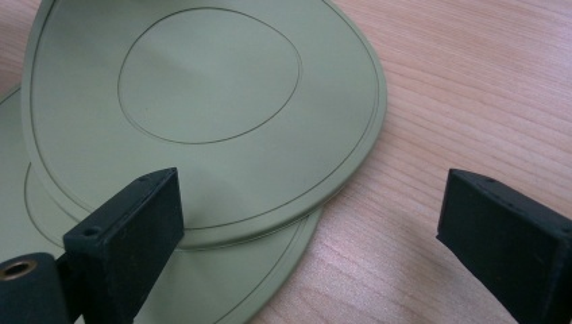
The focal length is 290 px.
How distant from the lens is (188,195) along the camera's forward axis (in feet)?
0.308

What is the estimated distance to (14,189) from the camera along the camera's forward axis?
0.099 m

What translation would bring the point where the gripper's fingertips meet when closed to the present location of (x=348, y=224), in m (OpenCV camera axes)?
(0.015, 0.018, 0.000)

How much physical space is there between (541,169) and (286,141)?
10.7 centimetres

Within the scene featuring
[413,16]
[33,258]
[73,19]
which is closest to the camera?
[33,258]

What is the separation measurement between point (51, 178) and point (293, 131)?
8.1cm

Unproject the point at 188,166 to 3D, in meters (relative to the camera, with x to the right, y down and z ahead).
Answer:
(-0.033, 0.002, 0.099)

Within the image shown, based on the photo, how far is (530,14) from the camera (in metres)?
0.172

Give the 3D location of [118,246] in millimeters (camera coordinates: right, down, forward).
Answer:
(-33, 17, 57)

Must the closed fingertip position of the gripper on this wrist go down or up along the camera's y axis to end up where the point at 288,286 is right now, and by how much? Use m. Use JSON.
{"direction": "down", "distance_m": 0.037}

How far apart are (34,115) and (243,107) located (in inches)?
2.96

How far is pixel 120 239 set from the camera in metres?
0.058

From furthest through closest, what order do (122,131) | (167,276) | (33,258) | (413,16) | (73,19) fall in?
(413,16) → (73,19) → (122,131) → (167,276) → (33,258)

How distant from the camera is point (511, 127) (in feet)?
0.430

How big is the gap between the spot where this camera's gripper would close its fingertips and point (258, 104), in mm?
35

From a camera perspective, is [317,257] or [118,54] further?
[118,54]

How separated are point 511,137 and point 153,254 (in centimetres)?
14.8

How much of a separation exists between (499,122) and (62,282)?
0.540ft

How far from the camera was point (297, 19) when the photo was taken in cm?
14.9

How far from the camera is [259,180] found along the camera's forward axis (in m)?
0.095

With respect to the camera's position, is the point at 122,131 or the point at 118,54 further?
the point at 118,54

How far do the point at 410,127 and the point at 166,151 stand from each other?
104mm

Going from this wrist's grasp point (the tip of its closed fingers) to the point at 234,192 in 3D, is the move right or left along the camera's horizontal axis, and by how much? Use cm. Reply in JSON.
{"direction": "left", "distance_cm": 2.5}

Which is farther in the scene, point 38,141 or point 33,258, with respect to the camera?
point 38,141

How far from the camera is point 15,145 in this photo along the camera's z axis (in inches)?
4.28

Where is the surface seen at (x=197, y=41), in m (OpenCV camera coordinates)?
(-0.042, -0.058, 0.141)

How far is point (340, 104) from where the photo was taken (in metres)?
0.112
